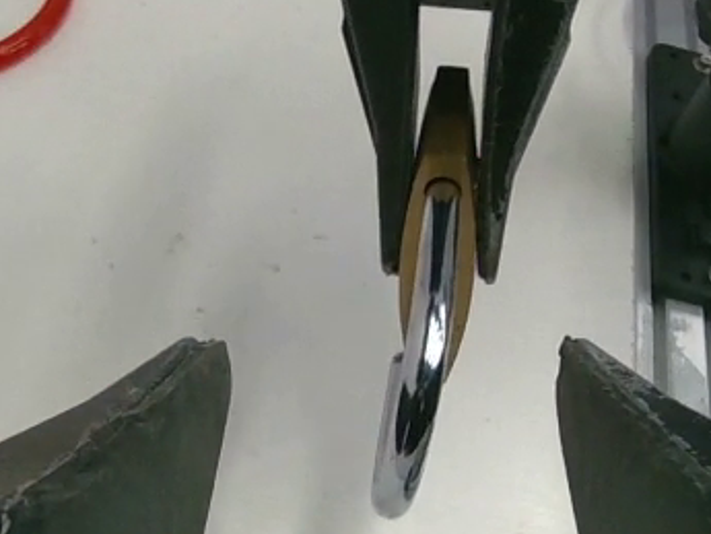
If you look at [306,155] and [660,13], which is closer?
[306,155]

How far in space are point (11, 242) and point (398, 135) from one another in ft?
0.87

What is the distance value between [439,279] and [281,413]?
0.22m

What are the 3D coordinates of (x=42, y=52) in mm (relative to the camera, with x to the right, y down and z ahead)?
(-174, -119, 453)

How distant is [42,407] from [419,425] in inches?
9.95

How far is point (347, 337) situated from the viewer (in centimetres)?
38.5

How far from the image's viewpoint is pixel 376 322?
39.2 cm

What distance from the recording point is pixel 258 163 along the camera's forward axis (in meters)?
0.43

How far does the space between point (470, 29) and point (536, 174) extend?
11.9 cm

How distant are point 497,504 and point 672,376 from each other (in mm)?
122

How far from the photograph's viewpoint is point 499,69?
0.576ft

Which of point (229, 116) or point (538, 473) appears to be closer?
point (538, 473)

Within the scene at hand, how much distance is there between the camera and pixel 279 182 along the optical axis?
1.407 ft

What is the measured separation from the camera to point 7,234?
38.8 centimetres

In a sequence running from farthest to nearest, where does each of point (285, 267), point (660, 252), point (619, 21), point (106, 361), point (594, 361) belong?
point (619, 21)
point (660, 252)
point (285, 267)
point (106, 361)
point (594, 361)

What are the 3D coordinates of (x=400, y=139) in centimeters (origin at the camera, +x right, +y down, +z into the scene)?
(1.1, -3.0, 18.8)

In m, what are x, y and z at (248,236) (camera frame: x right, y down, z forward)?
(-0.053, -0.016, 0.408)

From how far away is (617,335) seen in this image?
16.10 inches

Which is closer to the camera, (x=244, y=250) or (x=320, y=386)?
(x=320, y=386)

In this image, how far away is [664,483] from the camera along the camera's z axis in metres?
0.09

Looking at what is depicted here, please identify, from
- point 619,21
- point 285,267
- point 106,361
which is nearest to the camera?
point 106,361

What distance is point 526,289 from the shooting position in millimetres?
416

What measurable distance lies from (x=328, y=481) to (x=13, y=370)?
144 mm
